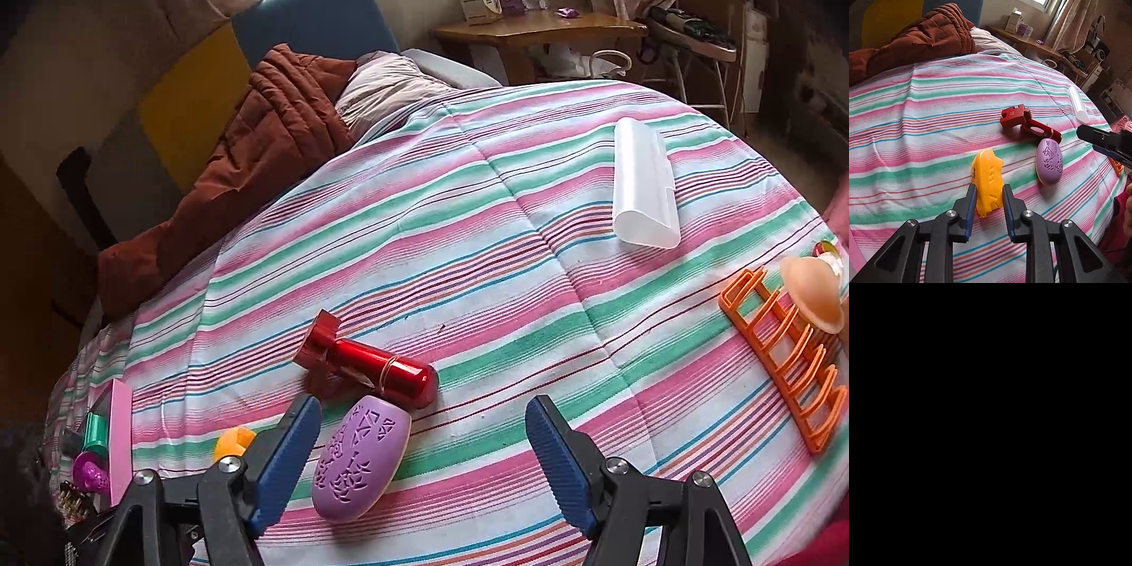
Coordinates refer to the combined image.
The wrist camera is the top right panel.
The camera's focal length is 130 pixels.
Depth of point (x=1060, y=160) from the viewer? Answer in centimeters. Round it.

16 cm

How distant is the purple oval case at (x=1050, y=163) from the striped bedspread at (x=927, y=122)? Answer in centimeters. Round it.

17 cm

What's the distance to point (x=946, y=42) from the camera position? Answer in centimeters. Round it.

27 cm

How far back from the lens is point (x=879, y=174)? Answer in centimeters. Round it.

11 cm

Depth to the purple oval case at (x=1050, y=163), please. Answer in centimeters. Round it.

16 cm

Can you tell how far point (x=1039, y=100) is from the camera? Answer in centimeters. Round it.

29 cm

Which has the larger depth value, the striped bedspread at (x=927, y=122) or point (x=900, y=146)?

the striped bedspread at (x=927, y=122)

